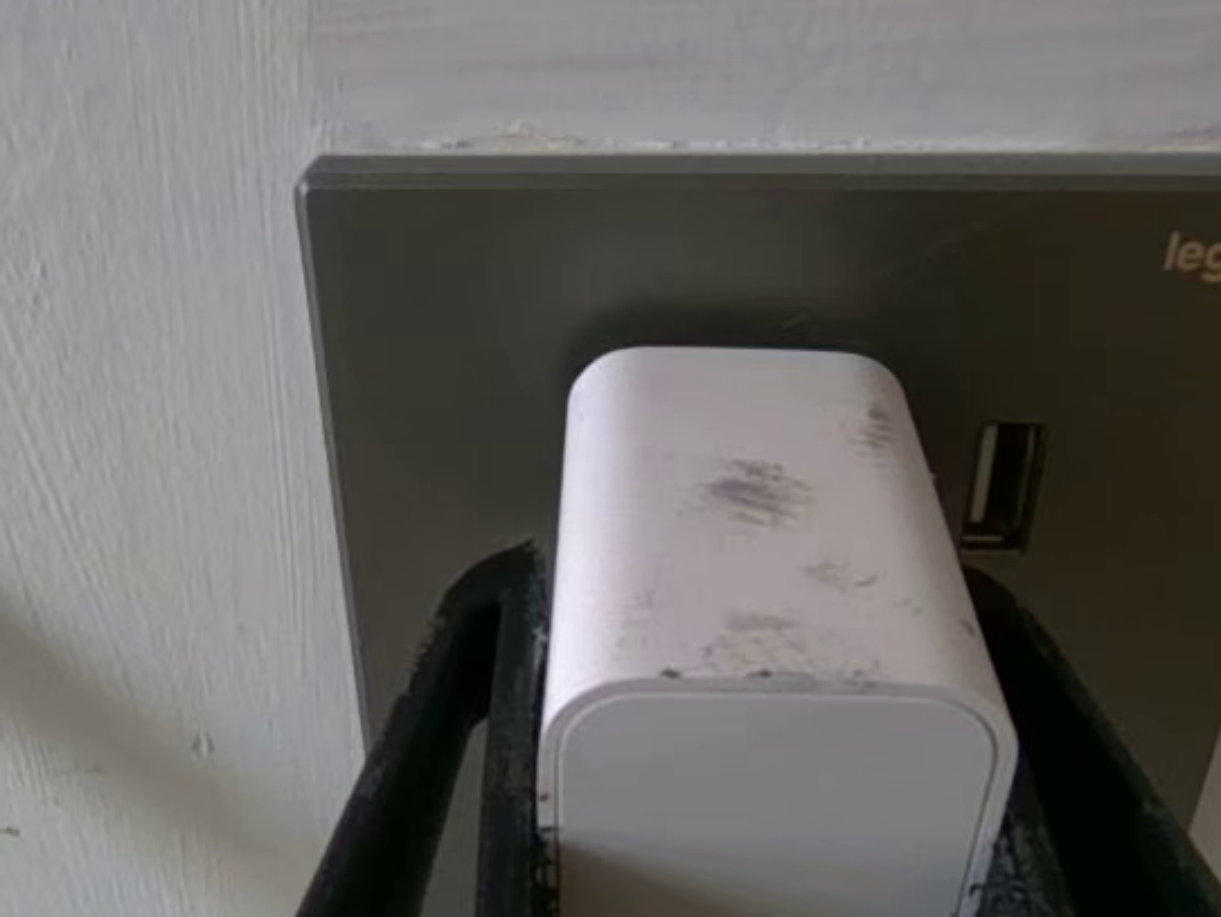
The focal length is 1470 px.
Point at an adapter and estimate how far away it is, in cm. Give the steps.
Location: (771, 821)
Endpoints: (541, 799), (1005, 799)
Size in pixels = 1005 - 541 = 464 px
Actual size ≈ 3.1 cm
Depth = focal length * actual size / size in pixels = 1470 * 3.1 / 464 = 9.8 cm
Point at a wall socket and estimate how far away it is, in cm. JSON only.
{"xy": [830, 282], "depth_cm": 12.2}
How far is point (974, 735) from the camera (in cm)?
9.4
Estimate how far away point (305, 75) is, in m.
0.122
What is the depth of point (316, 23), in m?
0.119
